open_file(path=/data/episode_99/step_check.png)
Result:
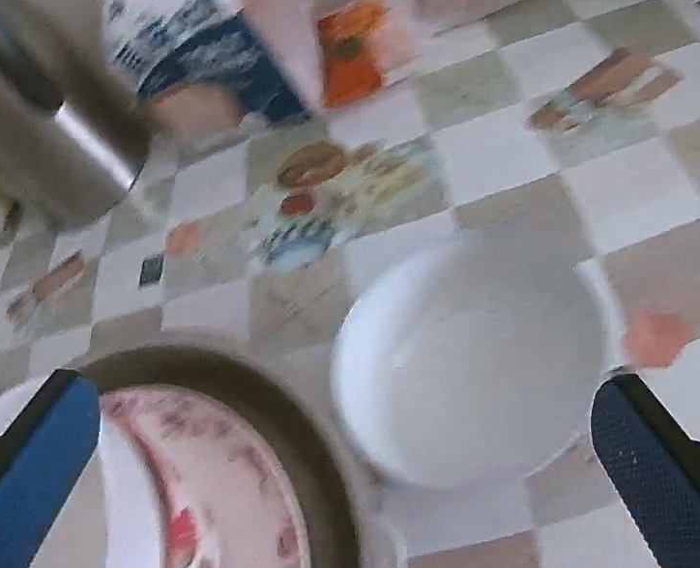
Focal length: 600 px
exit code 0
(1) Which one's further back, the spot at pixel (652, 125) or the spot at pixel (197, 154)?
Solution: The spot at pixel (197, 154).
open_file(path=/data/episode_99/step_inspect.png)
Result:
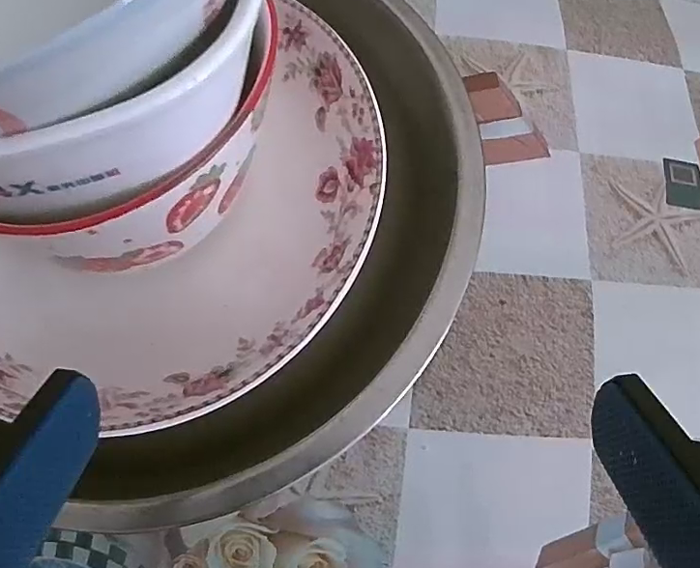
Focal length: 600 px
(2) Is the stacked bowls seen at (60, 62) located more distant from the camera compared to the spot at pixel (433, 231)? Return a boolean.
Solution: False
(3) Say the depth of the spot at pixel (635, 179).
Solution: Roughly 237 mm.
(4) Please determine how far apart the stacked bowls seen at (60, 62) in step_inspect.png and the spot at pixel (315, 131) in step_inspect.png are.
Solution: Roughly 130 mm.
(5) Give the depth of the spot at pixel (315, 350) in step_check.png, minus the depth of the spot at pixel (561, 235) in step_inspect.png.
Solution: 101 mm.
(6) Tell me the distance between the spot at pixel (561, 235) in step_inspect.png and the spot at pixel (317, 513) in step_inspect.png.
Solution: Roughly 140 mm.
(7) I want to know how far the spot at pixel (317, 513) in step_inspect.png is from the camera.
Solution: Roughly 189 mm.
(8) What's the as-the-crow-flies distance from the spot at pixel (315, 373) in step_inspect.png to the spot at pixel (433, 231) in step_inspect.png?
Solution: Roughly 53 mm.
